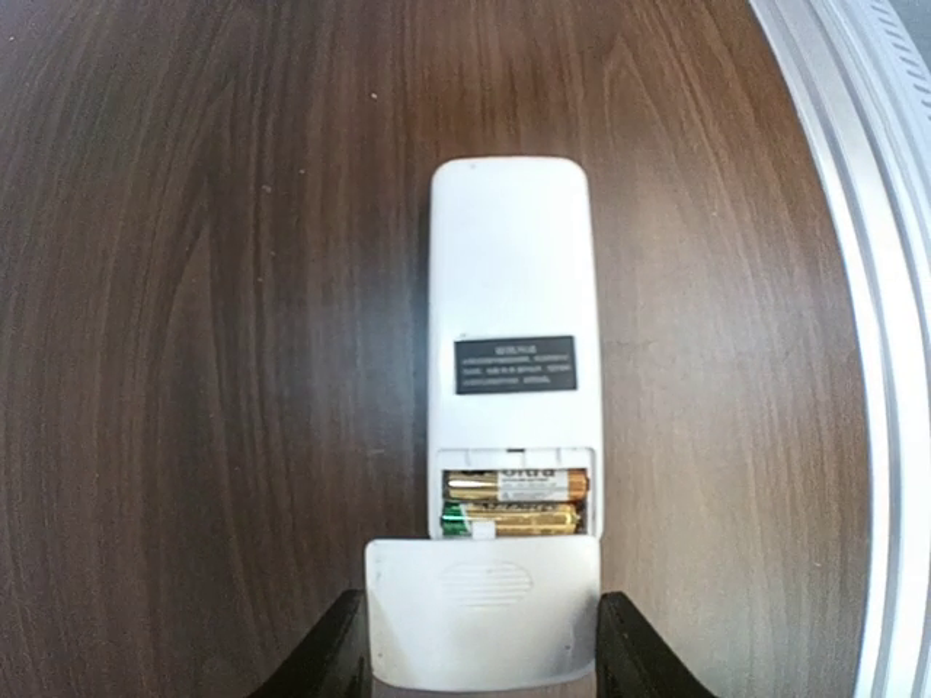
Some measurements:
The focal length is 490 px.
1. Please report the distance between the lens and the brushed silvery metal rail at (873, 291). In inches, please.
Roughly 6.4 inches.
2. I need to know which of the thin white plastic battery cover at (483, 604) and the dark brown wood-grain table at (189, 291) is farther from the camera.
The dark brown wood-grain table.
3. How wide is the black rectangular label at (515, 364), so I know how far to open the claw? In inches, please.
Roughly 0.7 inches.
